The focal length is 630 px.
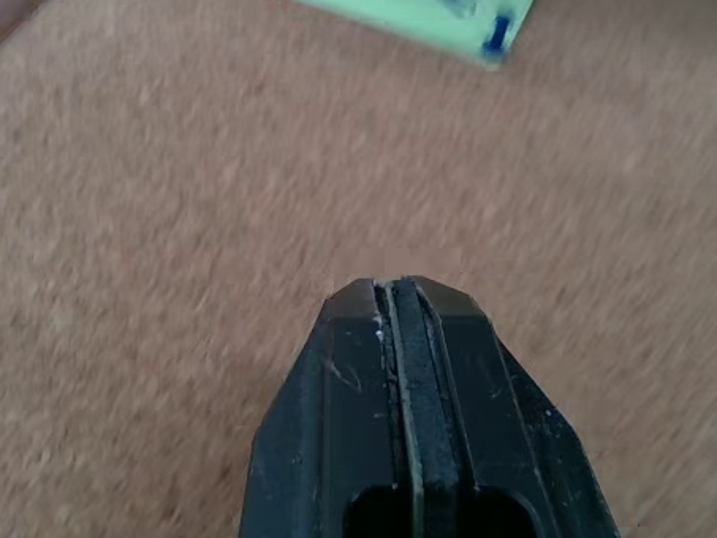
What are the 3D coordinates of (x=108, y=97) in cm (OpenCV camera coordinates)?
(-6.5, -4.5, 15.7)

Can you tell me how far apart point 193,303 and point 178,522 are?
0.139ft

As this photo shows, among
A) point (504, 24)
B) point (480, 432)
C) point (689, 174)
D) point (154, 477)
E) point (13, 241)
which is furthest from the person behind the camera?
point (504, 24)

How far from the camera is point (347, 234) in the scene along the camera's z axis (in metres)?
0.139

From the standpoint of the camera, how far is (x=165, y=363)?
0.388 ft

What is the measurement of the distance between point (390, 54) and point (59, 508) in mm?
140

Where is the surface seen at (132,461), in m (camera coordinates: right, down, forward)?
(-0.040, 0.034, 0.107)

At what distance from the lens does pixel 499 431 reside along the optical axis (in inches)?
2.50

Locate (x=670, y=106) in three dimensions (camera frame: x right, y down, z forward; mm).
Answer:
(88, -46, 176)

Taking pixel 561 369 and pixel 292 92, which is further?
pixel 292 92

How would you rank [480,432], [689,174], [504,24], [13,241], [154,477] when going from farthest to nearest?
[504,24] → [689,174] → [13,241] → [154,477] → [480,432]

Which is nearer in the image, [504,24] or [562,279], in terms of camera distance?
[562,279]

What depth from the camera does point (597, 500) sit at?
6.1 centimetres

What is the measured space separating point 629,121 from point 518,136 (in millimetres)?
34

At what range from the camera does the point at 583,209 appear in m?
0.151

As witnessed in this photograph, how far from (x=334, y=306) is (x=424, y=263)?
5.6cm

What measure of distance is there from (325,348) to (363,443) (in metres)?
0.015

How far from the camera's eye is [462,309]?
80 millimetres

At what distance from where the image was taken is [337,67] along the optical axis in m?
0.172

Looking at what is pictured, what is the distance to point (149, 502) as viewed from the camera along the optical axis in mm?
104

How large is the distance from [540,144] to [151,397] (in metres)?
0.113

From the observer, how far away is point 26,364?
0.115 meters

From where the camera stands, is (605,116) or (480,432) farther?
(605,116)
